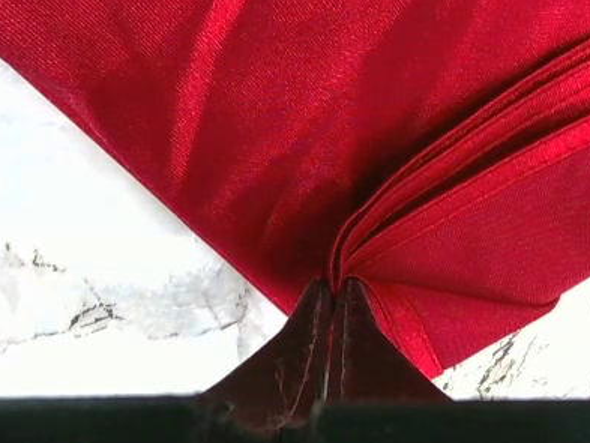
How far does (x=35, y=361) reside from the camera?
0.167 meters

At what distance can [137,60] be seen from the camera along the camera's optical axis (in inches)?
5.00

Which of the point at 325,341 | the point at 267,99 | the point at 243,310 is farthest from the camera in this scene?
the point at 243,310

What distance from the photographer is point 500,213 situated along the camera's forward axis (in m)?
0.150

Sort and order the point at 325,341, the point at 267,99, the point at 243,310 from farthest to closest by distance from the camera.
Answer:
the point at 243,310 > the point at 267,99 > the point at 325,341

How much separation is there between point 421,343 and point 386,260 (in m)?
0.026

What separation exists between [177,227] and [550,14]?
0.106m

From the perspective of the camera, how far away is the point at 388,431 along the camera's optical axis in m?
0.032

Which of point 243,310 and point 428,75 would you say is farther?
point 243,310

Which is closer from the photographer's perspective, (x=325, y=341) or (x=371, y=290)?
(x=325, y=341)

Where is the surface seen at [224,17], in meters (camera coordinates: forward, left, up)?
(0.124, 0.014, 0.042)

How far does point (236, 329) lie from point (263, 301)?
0.039 feet

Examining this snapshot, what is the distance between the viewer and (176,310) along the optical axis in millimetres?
166

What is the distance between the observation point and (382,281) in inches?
6.00

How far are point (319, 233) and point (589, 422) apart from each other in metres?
0.122

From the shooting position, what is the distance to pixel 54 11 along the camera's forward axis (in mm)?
121

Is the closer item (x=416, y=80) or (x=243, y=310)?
(x=416, y=80)

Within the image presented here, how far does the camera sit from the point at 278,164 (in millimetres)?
142

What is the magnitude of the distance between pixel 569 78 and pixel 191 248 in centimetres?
10.6

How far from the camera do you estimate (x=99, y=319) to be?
16.3 centimetres

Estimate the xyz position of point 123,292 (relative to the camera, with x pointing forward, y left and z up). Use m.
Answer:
(0.161, 0.044, -0.018)

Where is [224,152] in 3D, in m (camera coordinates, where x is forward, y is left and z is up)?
(0.139, 0.016, 0.016)
